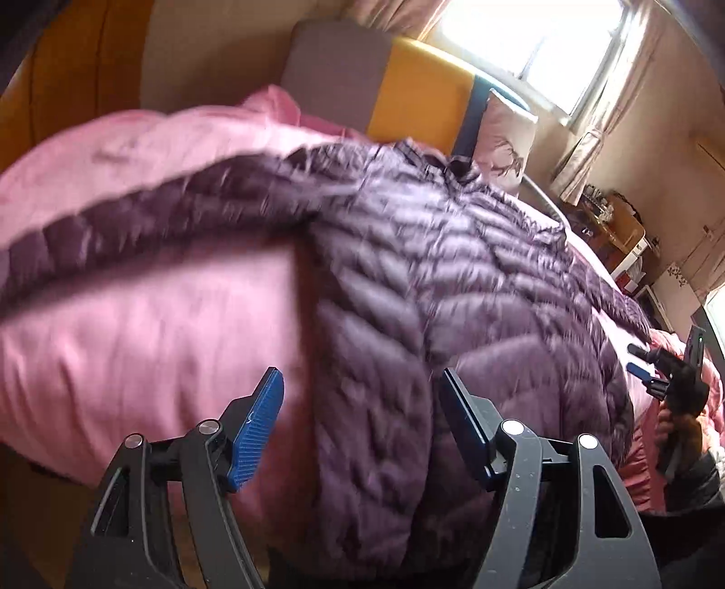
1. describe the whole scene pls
It's a bedroom with a puffy purple jacket spread over a pink-covered bed, its sleeves stretched out to both sides. Behind it are a multicolored headboard, a pale pillow and a bright window with curtains. Two gripper fingers show at the bottom, and a hand holding another black gripper is at the right edge.
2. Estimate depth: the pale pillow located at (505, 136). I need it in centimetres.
88.8 cm
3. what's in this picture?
A dark purple quilted jacket laid out on a bed with pink bedding, with black gripper fingers in the foreground.
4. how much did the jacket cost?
Can't tell from the photo.
